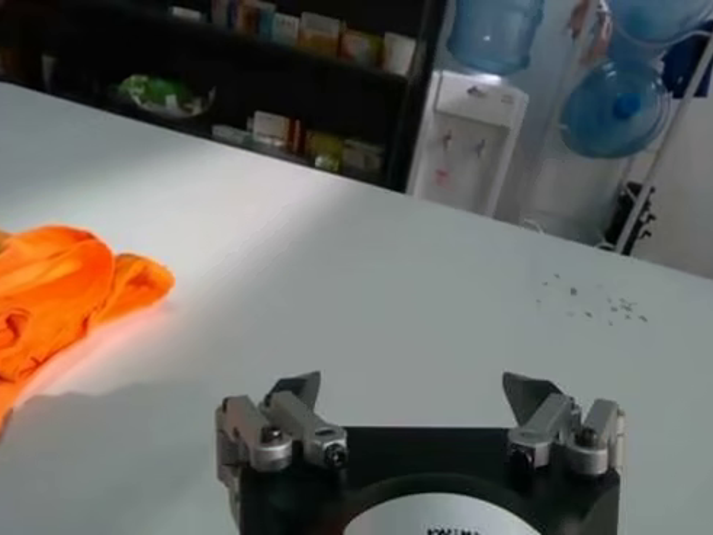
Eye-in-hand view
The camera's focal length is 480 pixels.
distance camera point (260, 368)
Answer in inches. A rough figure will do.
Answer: 12 in.
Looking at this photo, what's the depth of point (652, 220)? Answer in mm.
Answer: 1653 mm.
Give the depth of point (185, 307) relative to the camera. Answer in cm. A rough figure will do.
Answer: 35 cm.
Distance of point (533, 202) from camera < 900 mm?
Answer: No.
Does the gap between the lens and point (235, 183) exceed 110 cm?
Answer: No.
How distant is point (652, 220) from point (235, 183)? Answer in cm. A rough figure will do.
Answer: 163 cm.
